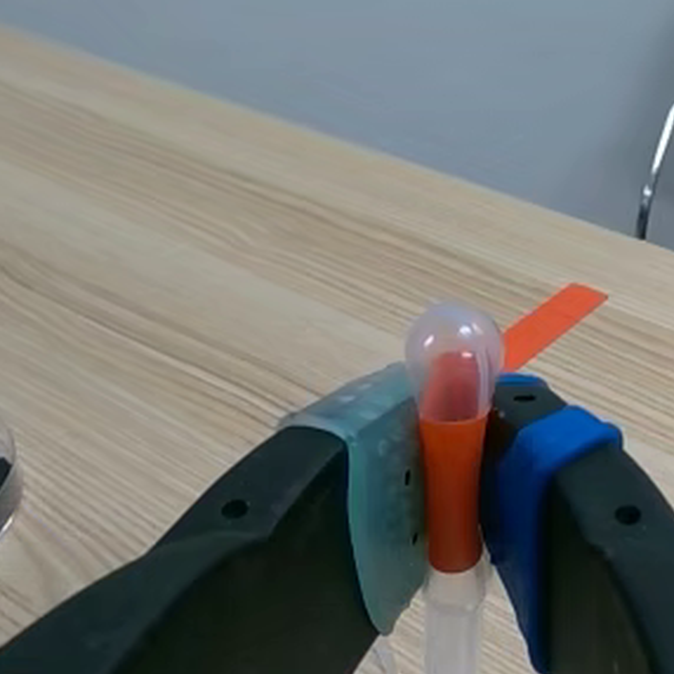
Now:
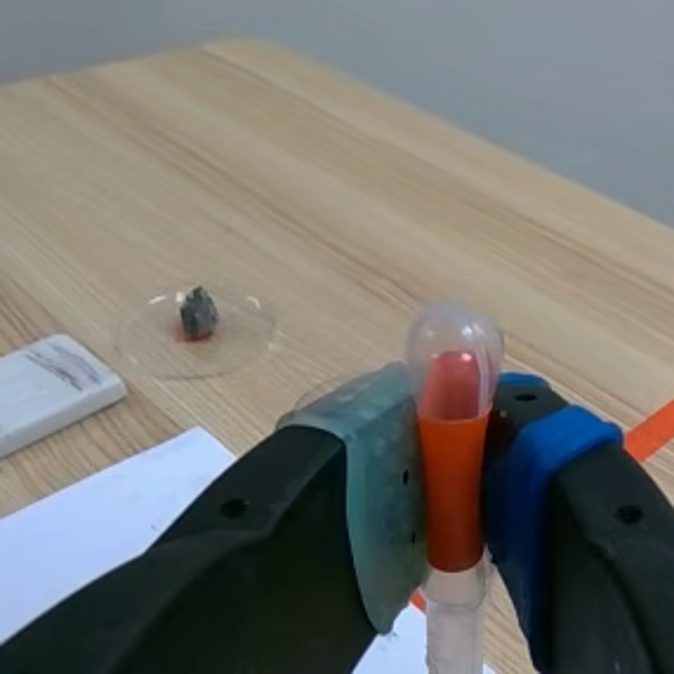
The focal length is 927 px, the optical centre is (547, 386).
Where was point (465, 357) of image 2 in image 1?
moved
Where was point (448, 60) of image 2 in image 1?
[196, 36]
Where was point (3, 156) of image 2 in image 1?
out of view
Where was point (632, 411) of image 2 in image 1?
hidden
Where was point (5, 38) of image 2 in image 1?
out of view
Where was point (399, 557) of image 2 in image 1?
on the gripper
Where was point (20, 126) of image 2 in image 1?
out of view
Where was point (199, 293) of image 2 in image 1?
out of view
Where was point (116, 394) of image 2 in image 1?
out of view
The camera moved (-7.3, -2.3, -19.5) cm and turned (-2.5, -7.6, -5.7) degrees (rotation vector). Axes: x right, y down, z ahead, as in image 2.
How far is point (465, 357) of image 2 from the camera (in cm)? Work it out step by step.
Match in image 1: it moved, so can't triangulate
Estimated depth ≈ 10.2 cm
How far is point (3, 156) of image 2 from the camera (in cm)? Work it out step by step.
Match in image 1: out of view, so can't triangulate
Estimated depth ≈ 69.8 cm
